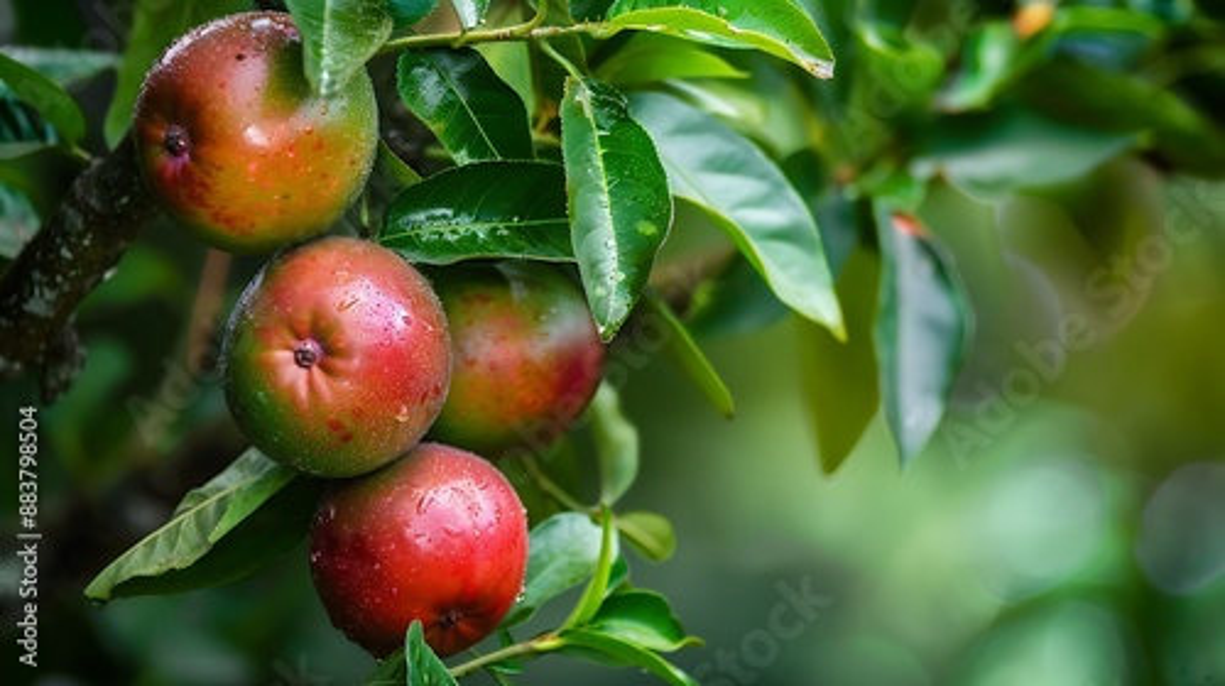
Using depth, how far is the fruit cluster at (366, 341) from the ripening fruit at (251, 135)? (in inches) Reply in plain English.
Answer:
About 2.8 inches.
Depth reading at the fruit cluster? (in inches) Reply in plain English.
Answer:
Close to 28.3 inches.
Give me the range from the camera to the ripening fruit at (251, 135). (in inches) Reply in plain English.
Answer:
Roughly 28.1 inches from the viewpoint.
which one closer to camera, the spot at (939, 307) or the green leaf at (611, 199)? Reply in plain English.
Answer:
The nearer one is the green leaf at (611, 199).
The spot at (846, 410) further away than the spot at (153, 138)?
Answer:
yes
How far is the spot at (454, 471) from me, looking through this camera? (in inches) Reply in plain English.
Answer:
Its depth is about 29.5 inches.
I want to know how far the spot at (846, 410) is from the green leaf at (611, 199). (in inches) Reply in plain English.
Answer:
Approximately 13.5 inches.
